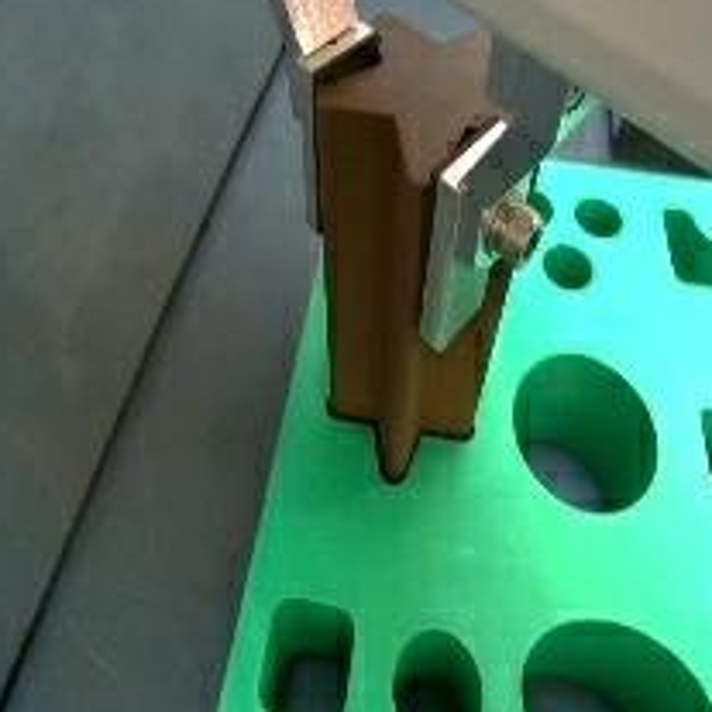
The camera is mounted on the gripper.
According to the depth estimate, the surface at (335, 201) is 13.6 centimetres from the camera.
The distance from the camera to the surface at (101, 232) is 27.0 centimetres.
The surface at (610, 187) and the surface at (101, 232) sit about 25.2 centimetres from each other.
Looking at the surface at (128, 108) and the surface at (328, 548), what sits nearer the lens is the surface at (328, 548).
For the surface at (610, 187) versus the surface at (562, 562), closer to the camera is the surface at (562, 562).
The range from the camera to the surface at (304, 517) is 18.4 centimetres.
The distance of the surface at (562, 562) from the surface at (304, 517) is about 8.6 centimetres.
